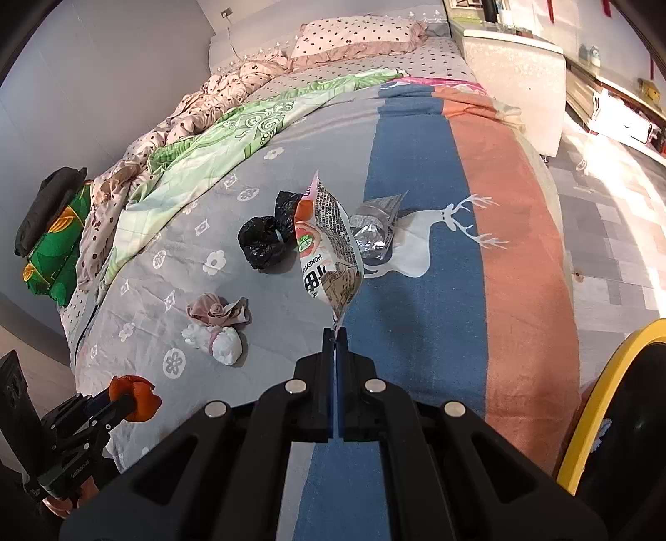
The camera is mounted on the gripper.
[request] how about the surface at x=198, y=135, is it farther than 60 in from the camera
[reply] nope
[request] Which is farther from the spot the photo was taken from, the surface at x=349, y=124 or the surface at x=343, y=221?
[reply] surface at x=349, y=124
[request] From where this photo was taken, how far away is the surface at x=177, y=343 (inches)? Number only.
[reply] 11.8
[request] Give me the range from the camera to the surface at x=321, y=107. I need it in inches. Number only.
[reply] 22.0
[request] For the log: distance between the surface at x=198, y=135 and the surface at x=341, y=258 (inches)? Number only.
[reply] 46.5
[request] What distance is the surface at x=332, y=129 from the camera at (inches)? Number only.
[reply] 18.1
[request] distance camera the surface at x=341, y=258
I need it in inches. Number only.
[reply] 4.9
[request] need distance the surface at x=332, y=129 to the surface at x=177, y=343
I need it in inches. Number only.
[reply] 18.5
